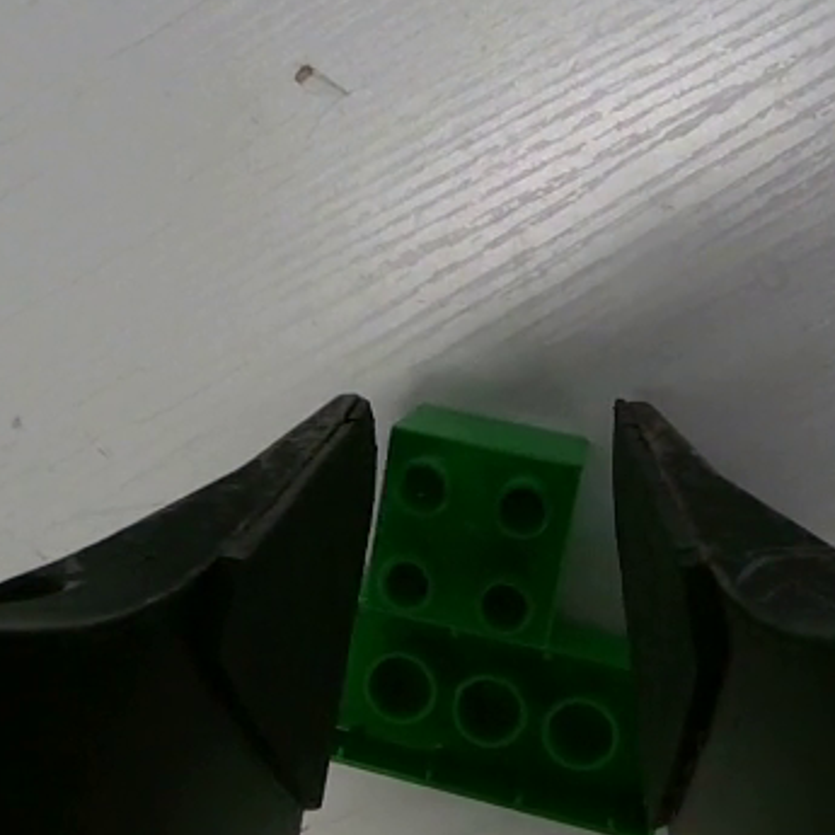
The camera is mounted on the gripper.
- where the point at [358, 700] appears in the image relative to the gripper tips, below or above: below
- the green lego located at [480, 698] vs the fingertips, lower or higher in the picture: lower
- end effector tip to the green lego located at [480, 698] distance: 51 millimetres
